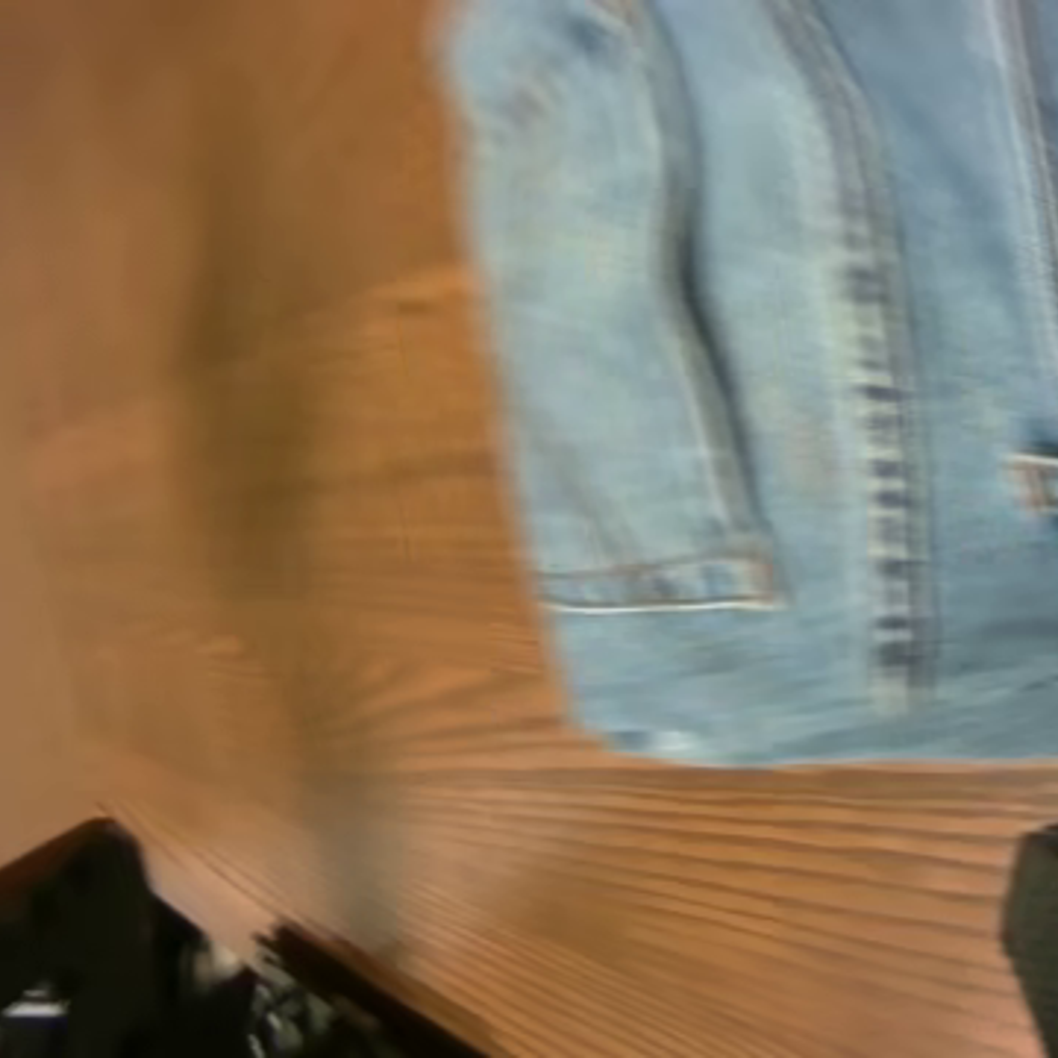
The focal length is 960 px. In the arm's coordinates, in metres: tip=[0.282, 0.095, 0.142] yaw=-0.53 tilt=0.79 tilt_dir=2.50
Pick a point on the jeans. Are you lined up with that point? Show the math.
Jeans: at (1006, 436)
Spot straight below the gripper: (1044, 555)
Gap right in the picture: about -0.011 m
Gap up in the picture: about 0.021 m
Picture right, in the arm's axes = (cos(yaw), sin(yaw)) = (cos(-0.53), sin(-0.53)) = (0.863, -0.506)
Picture up, in the arm's axes = (-sin(yaw), cos(yaw)) = (0.506, 0.863)
Move = gap right * picture right + gap up * picture up = -0.011 * (0.863, -0.506) + 0.021 * (0.506, 0.863) = (0.001, 0.024) m
Goal = tip + move = (0.282, 0.095) + (0.001, 0.024) = (0.283, 0.119) m
Length of the move = sqrt(0.001^2 + 0.024^2) = 0.024 m
Lined up (within 0.02 m)? 0.024 >= 0.02, so no
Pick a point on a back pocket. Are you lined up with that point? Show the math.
Back pocket: at (653, 512)
Spot straight below the gripper: (1044, 555)
Gap right in the picture: about -0.088 m
Gap up in the picture: about -0.011 m, ignoring height (the point only appears above the landing spot because of the viewpoint)
Picture right, in the arm's axes = (cos(yaw), sin(yaw)) = (cos(-0.53), sin(-0.53)) = (0.863, -0.506)
Picture up, in the arm's axes = (-sin(yaw), cos(yaw)) = (0.506, 0.863)
Move = gap right * picture right + gap up * picture up = -0.088 * (0.863, -0.506) + (-0.011) * (0.506, 0.863) = (-0.082, 0.035) m
Goal = tip + move = (0.282, 0.095) + (-0.082, 0.035) = (0.200, 0.130) m
Length of the move = sqrt((-0.082)^2 + 0.035^2) = 0.089 m
Lined up (within 0.02 m)? 0.089 >= 0.02, so no
